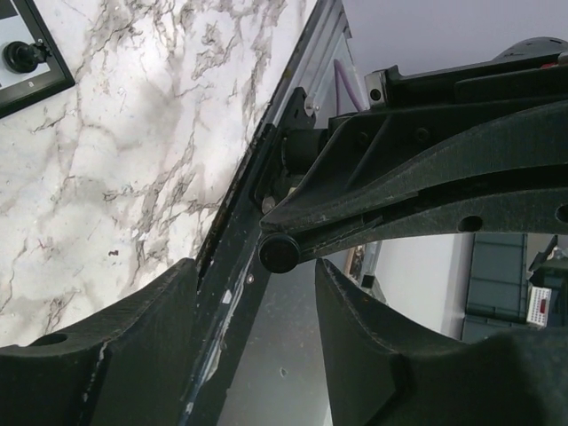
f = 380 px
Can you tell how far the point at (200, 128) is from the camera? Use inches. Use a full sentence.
Seen from the camera, the point at (200, 128) lies at a depth of 15.5 in.
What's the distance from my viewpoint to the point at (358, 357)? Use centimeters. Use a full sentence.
The camera sees the point at (358, 357) at a depth of 7.9 cm.
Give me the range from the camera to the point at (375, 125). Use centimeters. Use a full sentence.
Looking through the camera, the point at (375, 125) is about 18.0 cm away.
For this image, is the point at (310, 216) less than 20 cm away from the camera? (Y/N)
Y.
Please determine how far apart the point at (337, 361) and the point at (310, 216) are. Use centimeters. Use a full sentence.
distance from the point at (337, 361) to the point at (310, 216) is roughly 6.2 cm
